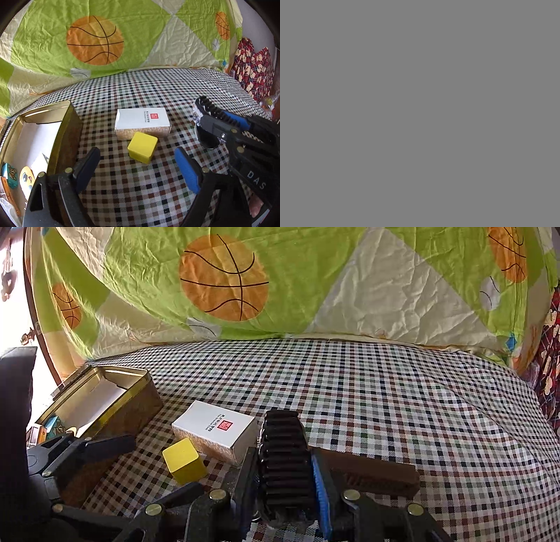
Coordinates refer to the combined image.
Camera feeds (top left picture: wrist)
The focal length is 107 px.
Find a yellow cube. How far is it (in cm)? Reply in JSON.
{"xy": [142, 149], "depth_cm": 11.8}
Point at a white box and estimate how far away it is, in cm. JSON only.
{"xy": [142, 122], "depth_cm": 14.5}
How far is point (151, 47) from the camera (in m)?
0.266
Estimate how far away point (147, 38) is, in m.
0.241
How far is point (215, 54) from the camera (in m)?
0.318
